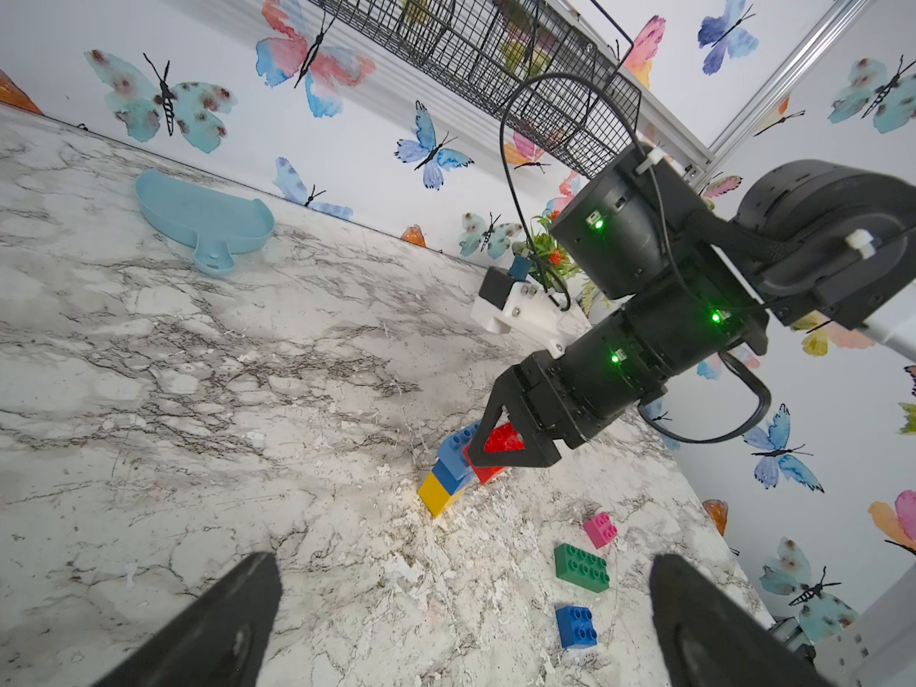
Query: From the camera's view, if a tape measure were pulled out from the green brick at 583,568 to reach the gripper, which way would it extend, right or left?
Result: left
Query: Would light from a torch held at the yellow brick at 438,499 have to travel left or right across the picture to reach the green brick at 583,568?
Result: right
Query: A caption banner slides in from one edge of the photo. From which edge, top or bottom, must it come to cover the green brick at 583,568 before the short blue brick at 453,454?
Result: bottom
